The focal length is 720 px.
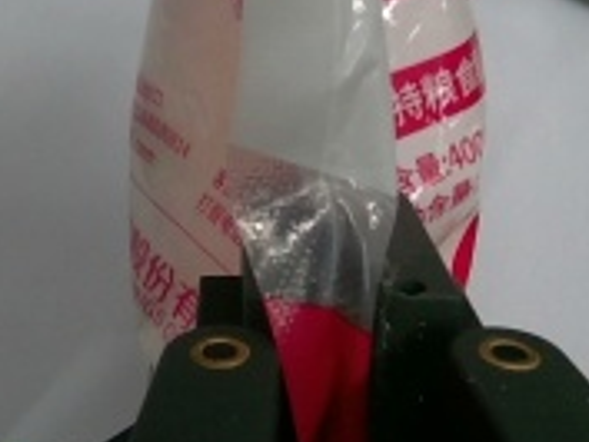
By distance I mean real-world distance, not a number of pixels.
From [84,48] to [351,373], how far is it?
0.598 ft

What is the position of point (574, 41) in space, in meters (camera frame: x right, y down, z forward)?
(0.110, -0.071, 0.289)

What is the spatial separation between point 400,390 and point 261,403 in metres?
0.020

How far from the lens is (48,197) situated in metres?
0.206

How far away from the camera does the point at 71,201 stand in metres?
0.208

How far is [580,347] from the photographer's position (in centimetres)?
22.9

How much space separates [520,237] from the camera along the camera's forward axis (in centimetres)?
24.1

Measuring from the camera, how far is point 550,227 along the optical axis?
0.808ft

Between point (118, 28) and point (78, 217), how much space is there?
7.2cm

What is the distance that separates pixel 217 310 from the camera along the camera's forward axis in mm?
92

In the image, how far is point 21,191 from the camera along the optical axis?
0.205 metres

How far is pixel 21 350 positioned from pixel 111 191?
0.054 meters

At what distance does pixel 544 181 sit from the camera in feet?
0.833

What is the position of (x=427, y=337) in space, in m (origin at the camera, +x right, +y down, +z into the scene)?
(0.014, 0.013, 0.081)

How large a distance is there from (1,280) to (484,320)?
0.140 metres

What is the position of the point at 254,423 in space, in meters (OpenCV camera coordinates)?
(-0.004, 0.018, 0.064)

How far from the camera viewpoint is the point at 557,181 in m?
0.256
